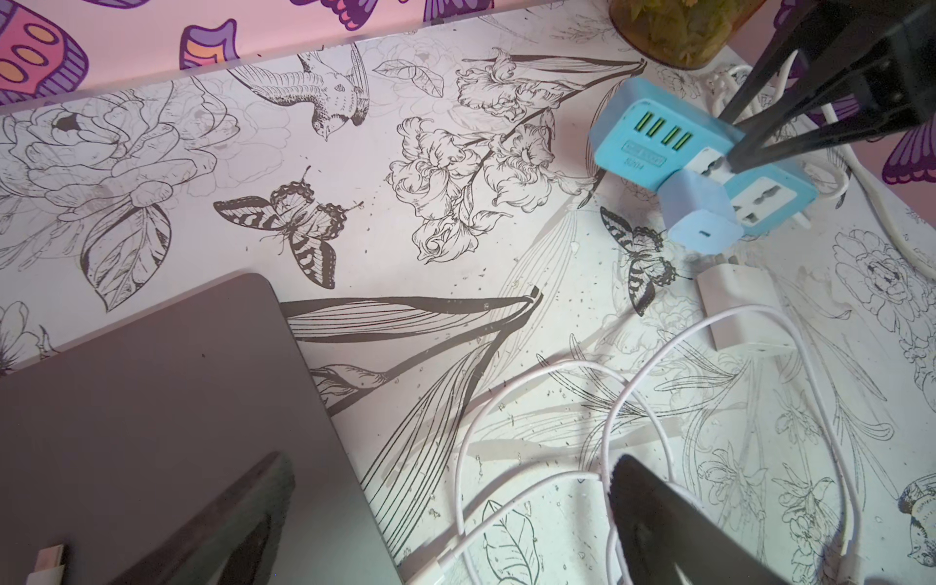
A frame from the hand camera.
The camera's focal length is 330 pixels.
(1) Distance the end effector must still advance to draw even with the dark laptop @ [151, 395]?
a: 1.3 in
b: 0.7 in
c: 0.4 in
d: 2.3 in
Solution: d: 2.3 in
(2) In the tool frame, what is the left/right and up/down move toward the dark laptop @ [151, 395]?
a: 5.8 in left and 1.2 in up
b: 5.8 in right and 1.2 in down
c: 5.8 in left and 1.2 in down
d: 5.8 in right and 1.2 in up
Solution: c: 5.8 in left and 1.2 in down
